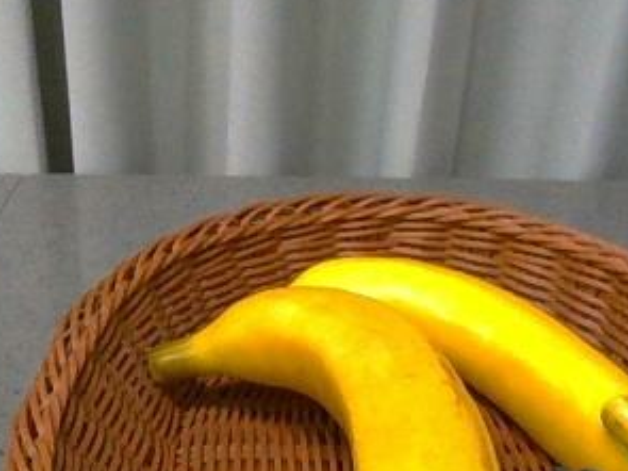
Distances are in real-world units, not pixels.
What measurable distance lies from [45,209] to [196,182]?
0.114 metres

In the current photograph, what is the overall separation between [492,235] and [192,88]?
285mm

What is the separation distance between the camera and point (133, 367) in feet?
1.043

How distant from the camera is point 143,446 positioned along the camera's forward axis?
11.78 inches

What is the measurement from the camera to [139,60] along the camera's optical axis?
1.944ft

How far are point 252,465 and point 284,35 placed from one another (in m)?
0.352

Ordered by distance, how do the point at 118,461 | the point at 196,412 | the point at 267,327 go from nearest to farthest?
the point at 118,461
the point at 267,327
the point at 196,412

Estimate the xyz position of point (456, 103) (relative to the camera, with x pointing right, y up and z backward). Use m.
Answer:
(0.099, 0.093, -0.639)

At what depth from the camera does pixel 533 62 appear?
2.085ft

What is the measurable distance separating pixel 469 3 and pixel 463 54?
0.035 metres

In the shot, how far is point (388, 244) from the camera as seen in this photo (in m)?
0.410

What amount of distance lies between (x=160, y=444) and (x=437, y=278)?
140mm

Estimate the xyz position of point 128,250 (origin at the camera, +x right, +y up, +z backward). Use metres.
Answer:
(-0.111, -0.009, -0.501)

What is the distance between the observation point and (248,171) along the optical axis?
0.631 meters

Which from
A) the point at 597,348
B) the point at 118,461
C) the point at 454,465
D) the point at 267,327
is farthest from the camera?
the point at 597,348

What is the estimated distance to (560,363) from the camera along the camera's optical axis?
1.084ft

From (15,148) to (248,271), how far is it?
0.963ft

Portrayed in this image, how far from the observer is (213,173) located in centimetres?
63.6

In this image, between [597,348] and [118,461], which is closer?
[118,461]

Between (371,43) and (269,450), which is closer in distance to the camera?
(269,450)

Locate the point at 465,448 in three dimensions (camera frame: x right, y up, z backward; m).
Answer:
(0.041, -0.058, -0.237)

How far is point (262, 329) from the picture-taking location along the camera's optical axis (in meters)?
0.307

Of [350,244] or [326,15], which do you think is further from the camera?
[326,15]
